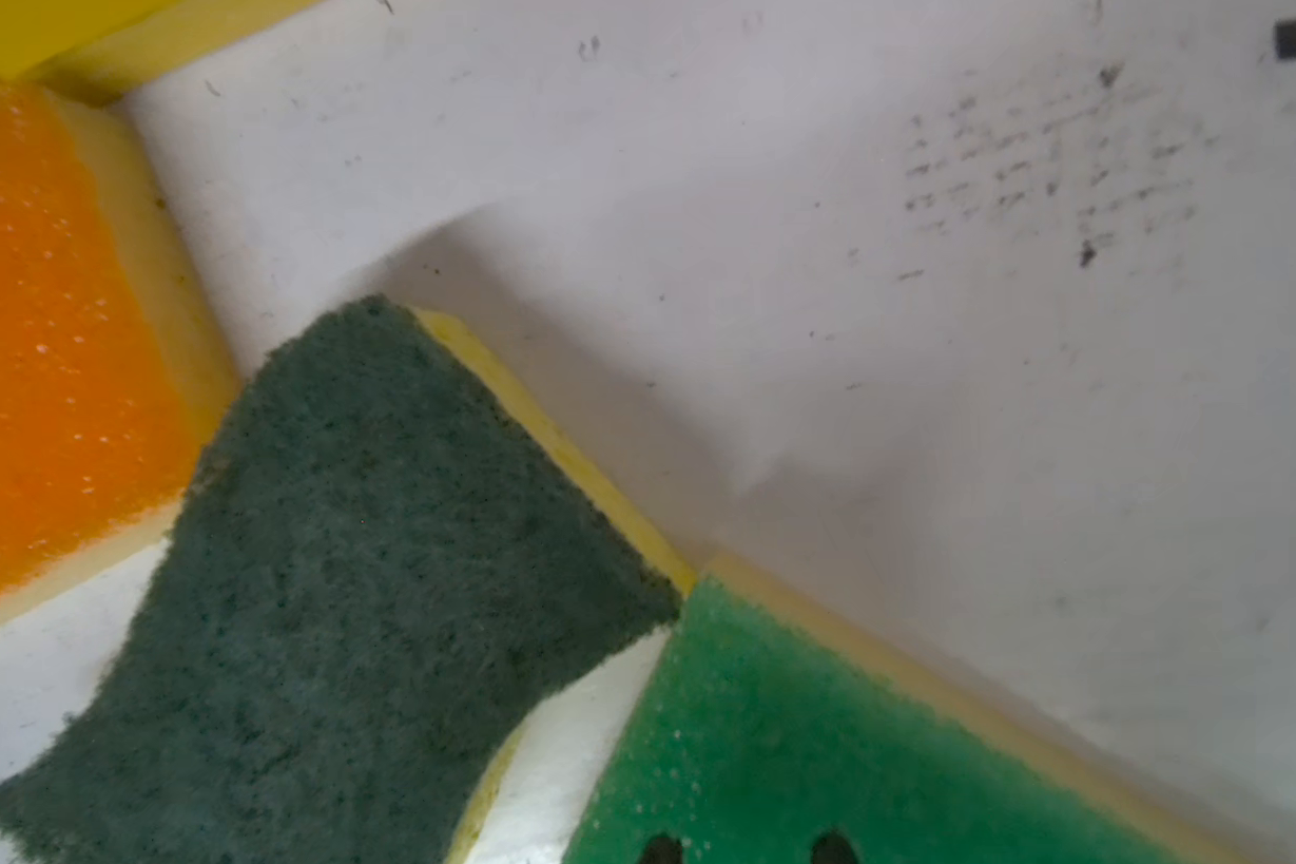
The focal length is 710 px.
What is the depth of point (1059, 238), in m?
0.12
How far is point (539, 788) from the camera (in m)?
0.13
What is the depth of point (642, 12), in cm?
12.0
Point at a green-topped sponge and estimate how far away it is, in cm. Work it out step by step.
Position in the image: (408, 564)
Edges: (164, 557), (471, 801)
Size in the image = √((471 - 164)² + (801 - 557)²) = 392 px
Actual size ≈ 6.1 cm
Distance = focal length · actual size / size in the image = 710 · 6.1 / 392 = 11.0 cm
